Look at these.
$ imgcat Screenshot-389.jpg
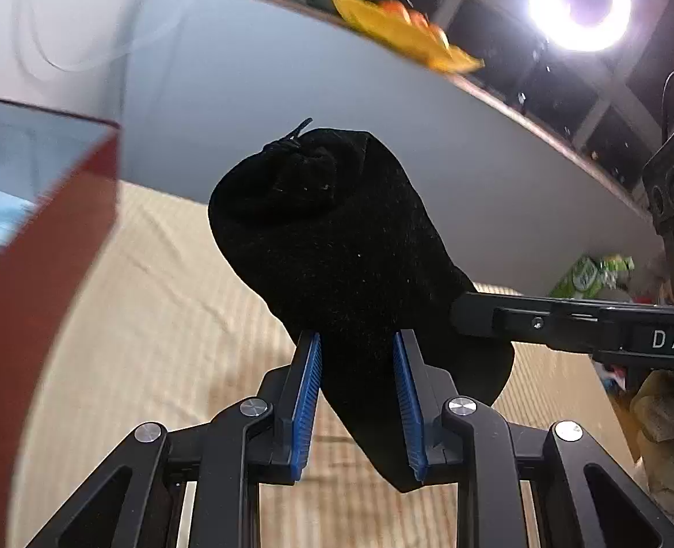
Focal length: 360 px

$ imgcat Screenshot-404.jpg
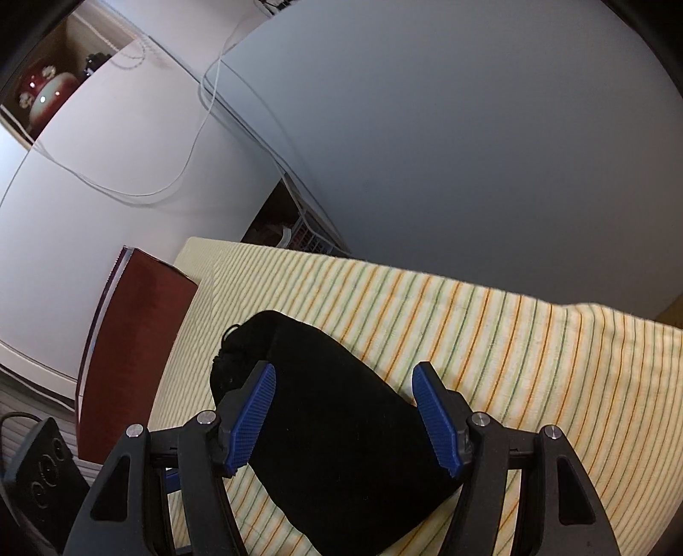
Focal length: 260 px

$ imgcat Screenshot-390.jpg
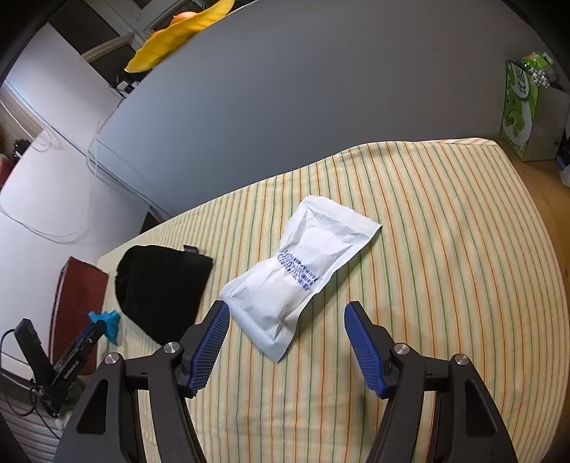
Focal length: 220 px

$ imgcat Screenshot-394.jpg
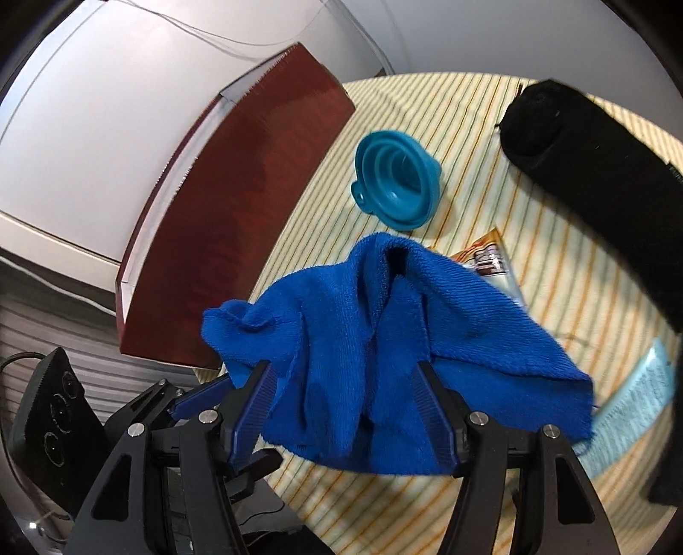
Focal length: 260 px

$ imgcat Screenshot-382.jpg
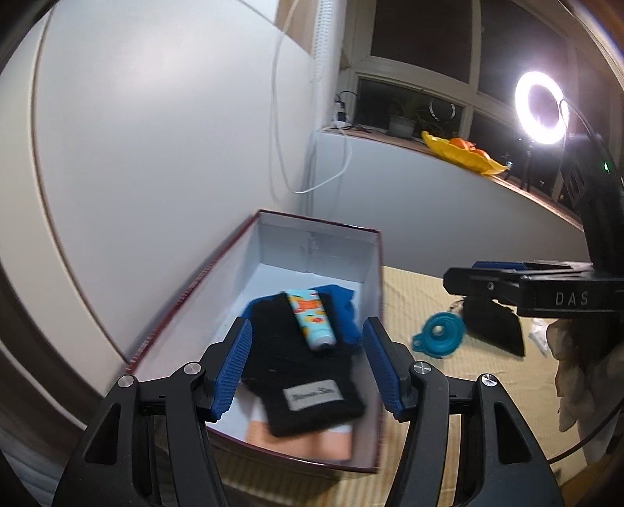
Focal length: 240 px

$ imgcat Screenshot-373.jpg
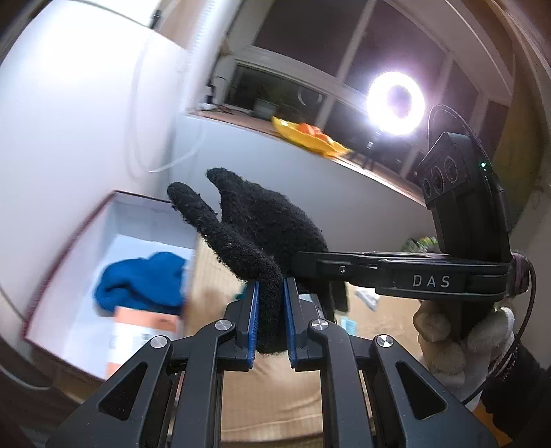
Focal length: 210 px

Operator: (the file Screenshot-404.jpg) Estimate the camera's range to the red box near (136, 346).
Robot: Around 24 cm.
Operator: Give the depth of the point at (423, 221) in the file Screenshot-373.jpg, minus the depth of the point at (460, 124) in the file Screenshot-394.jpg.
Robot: 73 cm.
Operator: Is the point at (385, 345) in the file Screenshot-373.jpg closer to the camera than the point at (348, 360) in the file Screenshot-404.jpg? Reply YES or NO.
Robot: YES.
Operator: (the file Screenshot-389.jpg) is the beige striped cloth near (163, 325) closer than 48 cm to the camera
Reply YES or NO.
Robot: YES.
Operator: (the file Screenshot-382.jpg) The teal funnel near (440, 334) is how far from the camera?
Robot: Around 29 cm.
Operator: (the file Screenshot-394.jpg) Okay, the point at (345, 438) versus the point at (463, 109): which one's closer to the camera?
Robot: The point at (345, 438).
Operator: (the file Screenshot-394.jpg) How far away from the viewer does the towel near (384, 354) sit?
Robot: Around 12 cm.
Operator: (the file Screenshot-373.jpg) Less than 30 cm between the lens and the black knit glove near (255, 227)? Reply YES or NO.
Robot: YES.
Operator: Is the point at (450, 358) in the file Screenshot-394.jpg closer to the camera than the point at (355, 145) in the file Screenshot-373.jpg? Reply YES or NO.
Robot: YES.
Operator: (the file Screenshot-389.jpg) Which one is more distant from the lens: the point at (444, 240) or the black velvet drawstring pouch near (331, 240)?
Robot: The point at (444, 240).
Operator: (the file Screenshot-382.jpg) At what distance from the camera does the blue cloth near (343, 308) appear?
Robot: Around 28 cm.
